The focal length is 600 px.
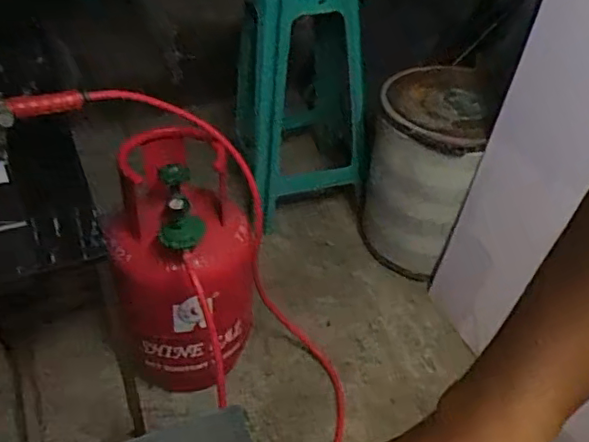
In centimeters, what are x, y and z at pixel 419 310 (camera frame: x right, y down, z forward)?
(33.8, 24.2, 163.3)

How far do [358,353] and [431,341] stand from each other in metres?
0.203

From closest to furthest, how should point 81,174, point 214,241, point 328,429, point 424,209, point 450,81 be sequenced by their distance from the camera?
1. point 81,174
2. point 214,241
3. point 328,429
4. point 424,209
5. point 450,81

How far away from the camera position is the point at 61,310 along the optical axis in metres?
1.401

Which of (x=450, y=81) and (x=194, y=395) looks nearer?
(x=194, y=395)

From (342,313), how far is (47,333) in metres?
0.731

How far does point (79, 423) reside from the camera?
134.9 centimetres

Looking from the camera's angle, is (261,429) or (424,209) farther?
(424,209)

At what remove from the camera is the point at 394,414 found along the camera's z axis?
1406 mm

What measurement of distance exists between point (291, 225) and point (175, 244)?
811mm

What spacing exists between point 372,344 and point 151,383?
1.813ft

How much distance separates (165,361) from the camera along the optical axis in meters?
1.287

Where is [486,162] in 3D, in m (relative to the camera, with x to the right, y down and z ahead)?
(0.468, -0.142, 1.471)

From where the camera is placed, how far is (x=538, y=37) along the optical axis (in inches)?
50.90

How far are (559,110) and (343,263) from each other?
2.314 feet

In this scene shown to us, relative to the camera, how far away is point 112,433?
1.372m

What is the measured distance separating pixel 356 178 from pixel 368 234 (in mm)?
184

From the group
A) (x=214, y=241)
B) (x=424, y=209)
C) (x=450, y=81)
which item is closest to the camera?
(x=214, y=241)

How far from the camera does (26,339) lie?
1352 mm

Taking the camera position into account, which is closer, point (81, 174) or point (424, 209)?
point (81, 174)

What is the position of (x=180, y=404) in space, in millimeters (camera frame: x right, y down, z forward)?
(-257, 414, 1362)

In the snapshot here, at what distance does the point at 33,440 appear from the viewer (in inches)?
51.38

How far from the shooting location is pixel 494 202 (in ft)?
4.991
